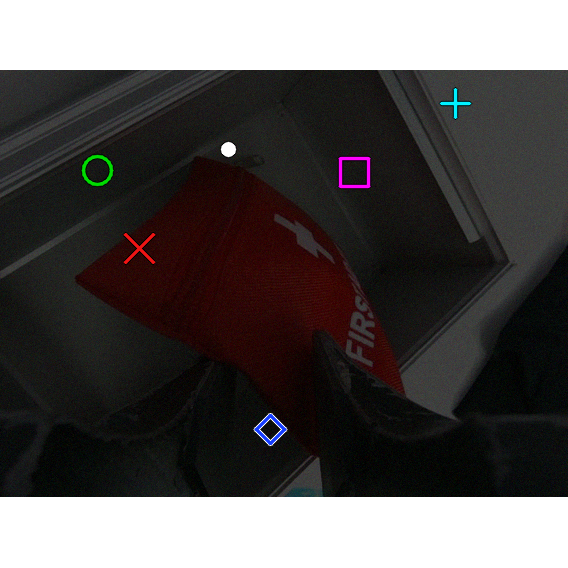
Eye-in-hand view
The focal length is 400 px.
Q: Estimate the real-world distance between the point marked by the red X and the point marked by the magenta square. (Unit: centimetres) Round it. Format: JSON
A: {"answer_cm": 18}
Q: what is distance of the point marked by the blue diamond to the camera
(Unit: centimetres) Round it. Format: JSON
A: {"answer_cm": 21}
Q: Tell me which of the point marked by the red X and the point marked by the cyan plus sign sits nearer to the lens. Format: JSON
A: {"answer": "point marked by the red X"}
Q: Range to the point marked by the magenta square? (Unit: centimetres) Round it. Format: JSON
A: {"answer_cm": 27}
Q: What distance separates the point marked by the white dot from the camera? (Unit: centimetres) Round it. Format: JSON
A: {"answer_cm": 27}
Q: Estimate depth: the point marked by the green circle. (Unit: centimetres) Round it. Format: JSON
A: {"answer_cm": 17}
